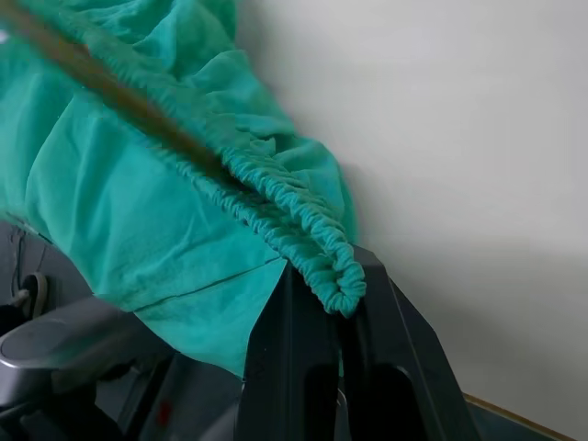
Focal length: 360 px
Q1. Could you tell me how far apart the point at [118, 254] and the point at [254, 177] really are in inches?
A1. 3.9 in

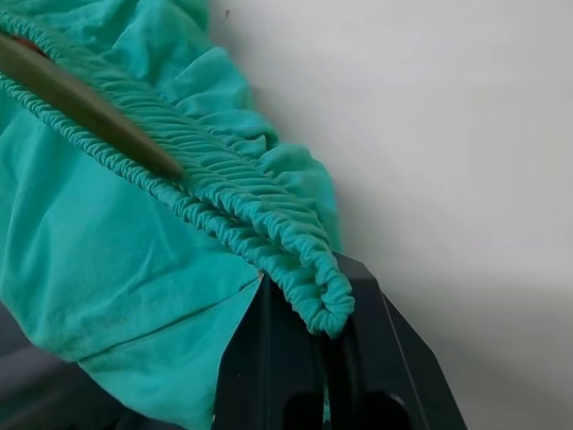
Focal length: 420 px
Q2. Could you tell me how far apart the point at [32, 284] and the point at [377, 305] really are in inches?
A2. 5.4 in

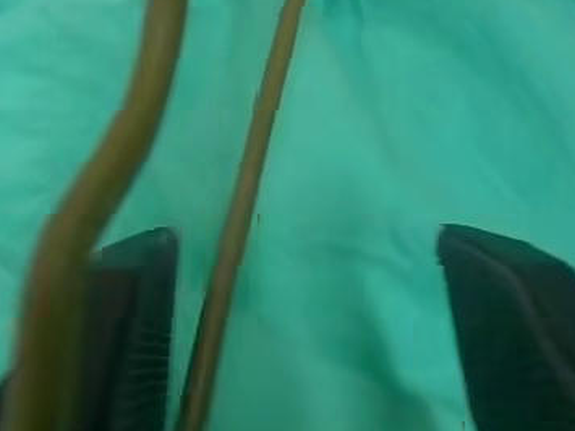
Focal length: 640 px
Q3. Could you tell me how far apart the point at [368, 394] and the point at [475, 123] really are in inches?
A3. 2.9 in

